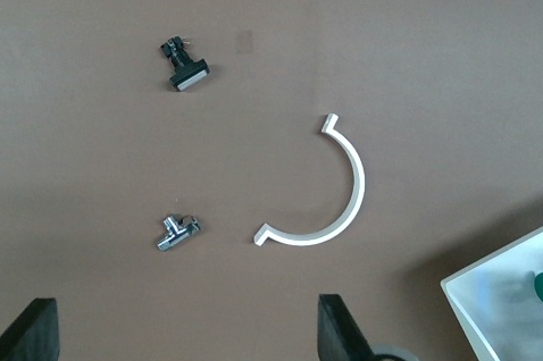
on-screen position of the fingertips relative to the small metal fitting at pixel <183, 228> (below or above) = below
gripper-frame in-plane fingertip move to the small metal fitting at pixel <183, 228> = 35 mm left and 86 mm down
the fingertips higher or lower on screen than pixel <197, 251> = lower
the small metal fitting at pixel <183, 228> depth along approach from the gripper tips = 395 mm
